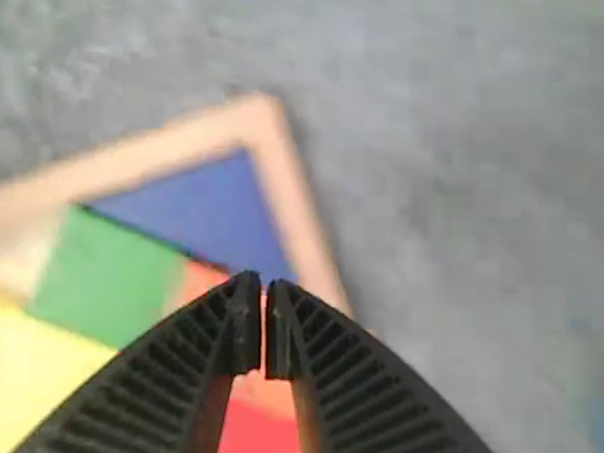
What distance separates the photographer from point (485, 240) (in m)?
0.192

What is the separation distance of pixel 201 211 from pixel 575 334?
0.123 metres

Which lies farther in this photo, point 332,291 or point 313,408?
point 332,291

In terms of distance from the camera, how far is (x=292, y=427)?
0.195 metres

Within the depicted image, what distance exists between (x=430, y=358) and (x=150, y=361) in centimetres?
12.0

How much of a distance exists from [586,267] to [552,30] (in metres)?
0.073

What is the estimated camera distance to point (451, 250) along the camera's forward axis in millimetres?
192

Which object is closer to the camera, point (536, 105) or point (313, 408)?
point (313, 408)

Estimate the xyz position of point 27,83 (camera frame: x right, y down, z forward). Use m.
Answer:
(-0.075, -0.039, 0.173)

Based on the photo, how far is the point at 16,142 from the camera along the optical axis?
0.581 feet

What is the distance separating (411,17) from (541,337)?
107 mm

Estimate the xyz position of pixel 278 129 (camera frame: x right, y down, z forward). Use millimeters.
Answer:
(-7, -27, 172)

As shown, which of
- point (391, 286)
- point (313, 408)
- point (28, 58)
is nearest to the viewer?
point (313, 408)

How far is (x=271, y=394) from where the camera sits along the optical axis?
19.2cm

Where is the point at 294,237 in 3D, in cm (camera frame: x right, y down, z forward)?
(-0.2, 0.3, 18.2)

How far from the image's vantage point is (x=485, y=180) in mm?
187

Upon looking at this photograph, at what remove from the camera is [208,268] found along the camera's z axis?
0.181m

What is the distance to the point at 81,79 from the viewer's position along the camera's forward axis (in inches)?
6.82

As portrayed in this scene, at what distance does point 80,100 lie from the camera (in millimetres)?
175

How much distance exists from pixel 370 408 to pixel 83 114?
12.2cm

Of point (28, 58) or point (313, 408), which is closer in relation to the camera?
point (313, 408)

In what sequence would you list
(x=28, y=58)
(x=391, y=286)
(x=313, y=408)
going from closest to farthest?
(x=313, y=408), (x=28, y=58), (x=391, y=286)

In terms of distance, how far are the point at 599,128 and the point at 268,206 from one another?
0.100 metres
